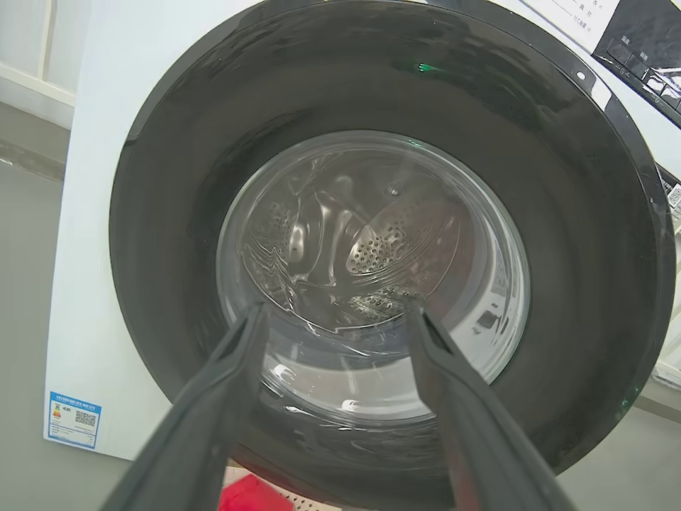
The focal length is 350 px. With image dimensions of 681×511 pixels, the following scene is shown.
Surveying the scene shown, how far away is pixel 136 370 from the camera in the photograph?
40.1 centimetres

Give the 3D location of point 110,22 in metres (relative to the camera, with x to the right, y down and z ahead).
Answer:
(-0.162, -0.164, 0.231)

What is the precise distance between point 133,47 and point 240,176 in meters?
0.118

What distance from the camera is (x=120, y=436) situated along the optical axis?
0.463m

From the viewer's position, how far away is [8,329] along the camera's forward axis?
58.0cm

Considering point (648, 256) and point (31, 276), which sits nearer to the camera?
point (648, 256)

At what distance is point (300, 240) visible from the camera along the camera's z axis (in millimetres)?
355

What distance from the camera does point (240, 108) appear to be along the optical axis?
248 millimetres

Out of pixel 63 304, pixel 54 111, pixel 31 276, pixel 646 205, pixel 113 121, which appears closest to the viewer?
pixel 646 205

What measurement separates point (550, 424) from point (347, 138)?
1.013ft

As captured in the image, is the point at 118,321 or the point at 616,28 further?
the point at 118,321

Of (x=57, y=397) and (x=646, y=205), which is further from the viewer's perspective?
(x=57, y=397)

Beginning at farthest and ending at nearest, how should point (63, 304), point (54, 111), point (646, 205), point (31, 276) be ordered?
point (54, 111) > point (31, 276) > point (63, 304) > point (646, 205)

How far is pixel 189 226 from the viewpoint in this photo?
29.8 centimetres

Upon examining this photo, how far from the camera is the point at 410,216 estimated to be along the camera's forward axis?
343mm

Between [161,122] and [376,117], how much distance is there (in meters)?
0.159

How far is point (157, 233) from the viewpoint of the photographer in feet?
0.954

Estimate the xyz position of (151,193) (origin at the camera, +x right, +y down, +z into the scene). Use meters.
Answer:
(-0.150, -0.049, 0.273)

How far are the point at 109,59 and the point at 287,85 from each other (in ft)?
0.444

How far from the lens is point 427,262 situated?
1.224ft

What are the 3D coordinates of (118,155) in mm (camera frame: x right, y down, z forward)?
(-184, -83, 282)

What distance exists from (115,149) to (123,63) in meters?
0.068

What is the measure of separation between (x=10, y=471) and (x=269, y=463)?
37.6 cm
